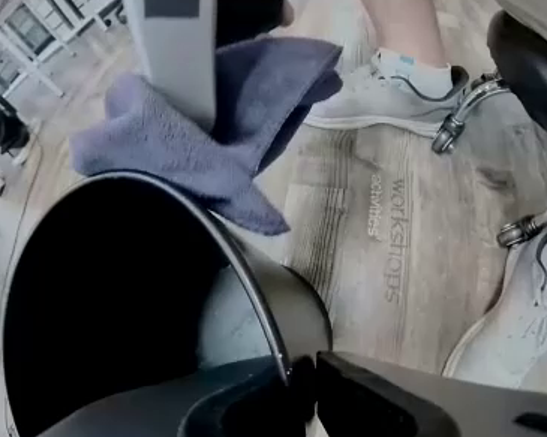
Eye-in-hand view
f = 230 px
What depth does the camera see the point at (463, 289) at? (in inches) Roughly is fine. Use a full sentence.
From the viewpoint of this photo, the point at (463, 289) is 9 inches away.
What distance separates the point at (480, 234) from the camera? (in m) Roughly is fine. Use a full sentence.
In camera coordinates, the point at (480, 234) has a depth of 0.25 metres.
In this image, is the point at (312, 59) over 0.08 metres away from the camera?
yes
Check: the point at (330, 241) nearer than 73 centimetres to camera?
yes
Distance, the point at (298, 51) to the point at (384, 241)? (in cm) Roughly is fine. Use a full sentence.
Measured in 3D, the distance from the point at (298, 51) to the point at (384, 241) is 26 centimetres.
